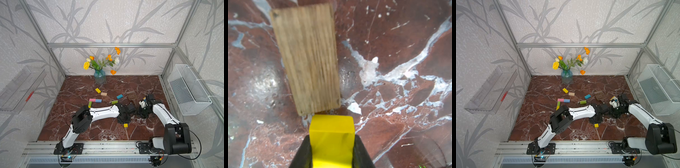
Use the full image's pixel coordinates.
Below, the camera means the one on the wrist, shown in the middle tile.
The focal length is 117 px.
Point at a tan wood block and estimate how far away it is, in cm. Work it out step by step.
Position in the image: (307, 58)
Edge pixels: (283, 63), (337, 56)
Size in the image = sqrt((337 - 283)**2 + (63 - 56)**2) = 54 px
Actual size ~ 3.0 cm
Distance = focal length * actual size / size in the image = 117 * 3.0 / 54 = 6.5 cm
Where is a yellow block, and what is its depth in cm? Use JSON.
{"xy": [331, 157], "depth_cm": 8.3}
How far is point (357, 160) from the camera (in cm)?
7.1
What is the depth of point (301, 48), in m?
0.062
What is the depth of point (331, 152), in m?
0.082
